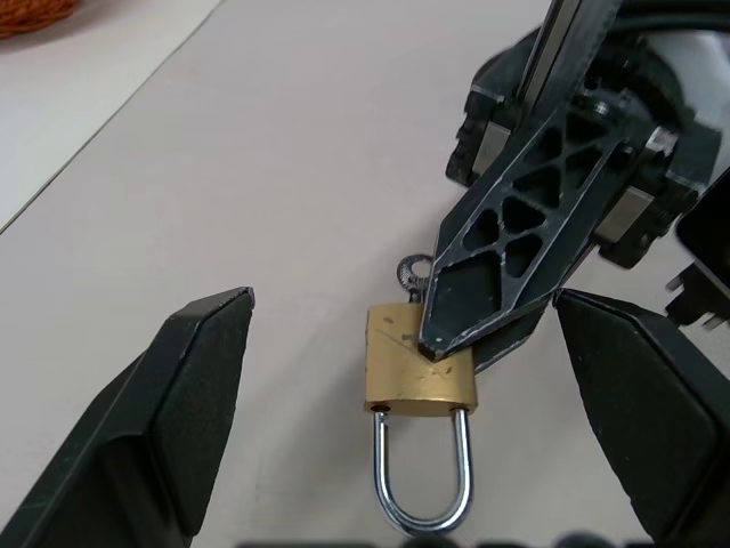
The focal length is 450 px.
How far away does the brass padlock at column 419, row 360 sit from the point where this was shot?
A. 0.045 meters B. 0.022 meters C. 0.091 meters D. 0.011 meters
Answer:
C
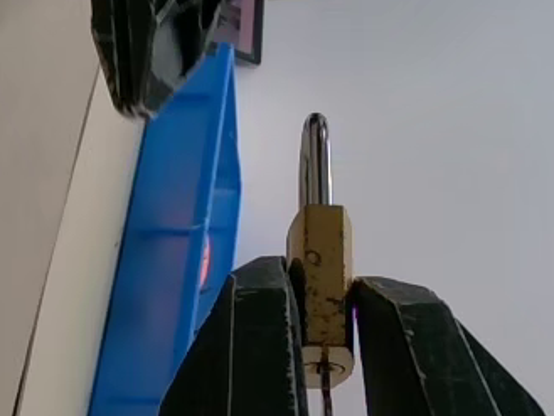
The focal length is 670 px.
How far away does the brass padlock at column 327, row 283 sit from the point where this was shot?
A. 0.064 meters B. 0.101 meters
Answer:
B
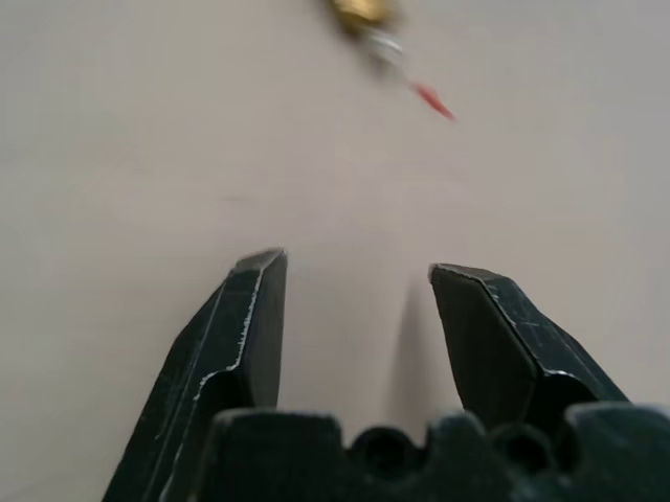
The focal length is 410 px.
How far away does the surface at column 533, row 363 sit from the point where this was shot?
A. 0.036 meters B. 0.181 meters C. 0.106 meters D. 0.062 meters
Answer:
D
